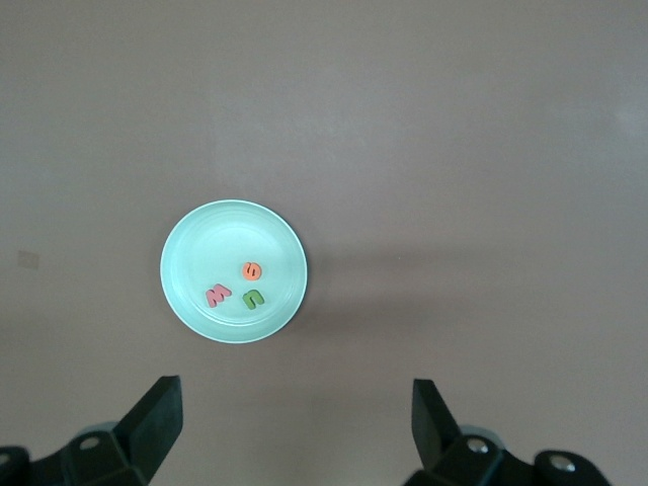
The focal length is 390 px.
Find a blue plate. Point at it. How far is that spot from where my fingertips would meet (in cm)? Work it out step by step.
Where the fingertips would meet: at (300, 387), depth: about 16.4 cm
Blue plate: at (233, 265), depth: about 54.8 cm
Ahead = object depth - fingertip depth = 54.8 - 16.4 = 38.4 cm
Right of the fingertips: about -11.9 cm
Down from the fingertips: about -3.0 cm
Distance = sqrt(ahead^2 + right^2 + down^2) = sqrt(38.4^2 + (-11.9)^2 + (-3.0)^2) = 40.3 cm
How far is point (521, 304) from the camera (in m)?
0.555
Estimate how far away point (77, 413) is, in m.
0.585
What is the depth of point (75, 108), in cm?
52.4
